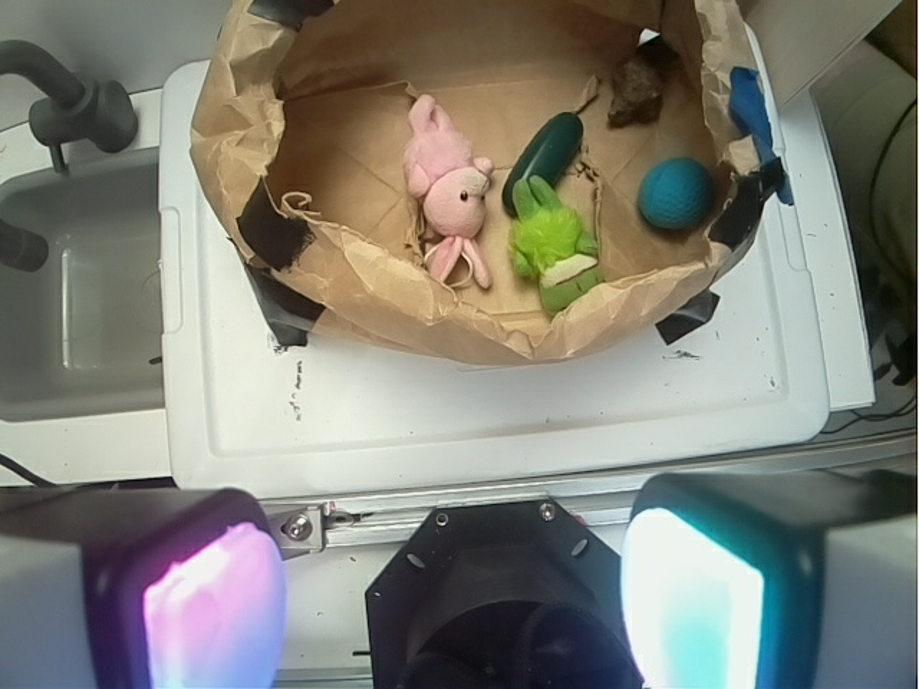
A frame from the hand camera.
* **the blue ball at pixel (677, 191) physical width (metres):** 0.040
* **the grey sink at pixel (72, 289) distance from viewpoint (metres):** 0.368
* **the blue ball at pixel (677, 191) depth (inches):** 10.2
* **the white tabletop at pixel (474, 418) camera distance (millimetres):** 287
